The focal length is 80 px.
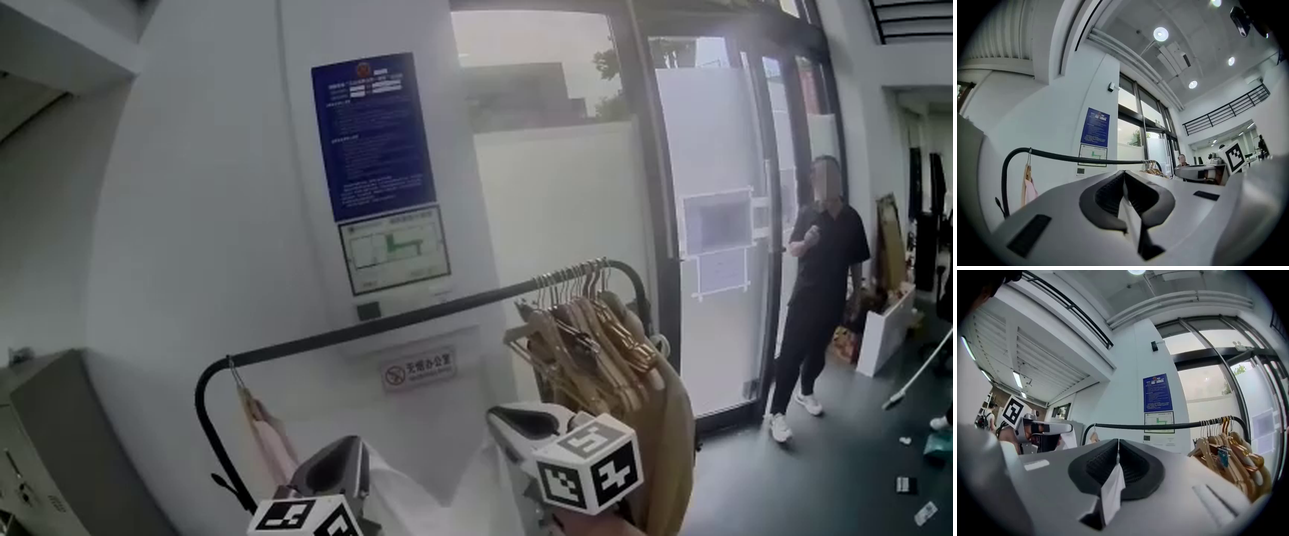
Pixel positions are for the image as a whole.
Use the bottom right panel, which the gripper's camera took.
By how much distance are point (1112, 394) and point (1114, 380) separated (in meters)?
0.277

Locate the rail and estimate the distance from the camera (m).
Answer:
[1164,427], 0.344 m

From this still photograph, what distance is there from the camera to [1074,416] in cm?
166.7

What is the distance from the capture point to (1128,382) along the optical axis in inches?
44.43

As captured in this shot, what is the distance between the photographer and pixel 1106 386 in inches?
54.41

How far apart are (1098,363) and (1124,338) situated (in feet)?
4.331

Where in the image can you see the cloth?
(1111, 490)

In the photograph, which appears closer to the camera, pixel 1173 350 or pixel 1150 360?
pixel 1150 360

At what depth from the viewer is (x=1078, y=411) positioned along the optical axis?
1.615 metres

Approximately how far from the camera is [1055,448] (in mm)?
175

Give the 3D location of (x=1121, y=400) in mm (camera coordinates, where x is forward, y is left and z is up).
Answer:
(1080, 1, 18)

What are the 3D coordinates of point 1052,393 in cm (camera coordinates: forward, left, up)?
(278.2, 302.4, 33.0)

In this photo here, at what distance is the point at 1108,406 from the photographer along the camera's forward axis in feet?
3.840

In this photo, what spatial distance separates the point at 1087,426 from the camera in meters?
1.283

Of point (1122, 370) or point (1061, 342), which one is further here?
point (1122, 370)

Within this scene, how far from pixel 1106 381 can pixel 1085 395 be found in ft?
2.153

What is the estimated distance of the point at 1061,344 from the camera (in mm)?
712

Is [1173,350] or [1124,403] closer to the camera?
[1124,403]

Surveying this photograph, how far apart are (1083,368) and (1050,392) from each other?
2874 millimetres
